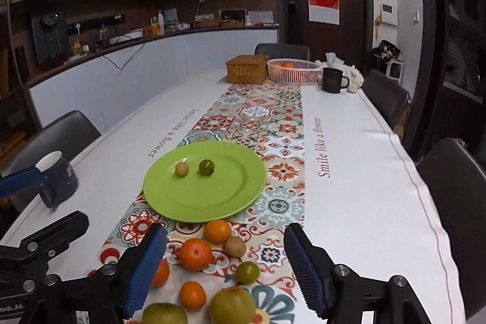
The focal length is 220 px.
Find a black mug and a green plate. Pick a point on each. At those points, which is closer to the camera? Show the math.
Black mug: pixel (332, 76), depth ≈ 73.7 cm
Green plate: pixel (195, 197), depth ≈ 36.1 cm
Comparison: 36.1 < 73.7
Answer: green plate
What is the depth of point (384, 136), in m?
0.486
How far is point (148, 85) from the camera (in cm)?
146.9
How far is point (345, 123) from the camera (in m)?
0.561
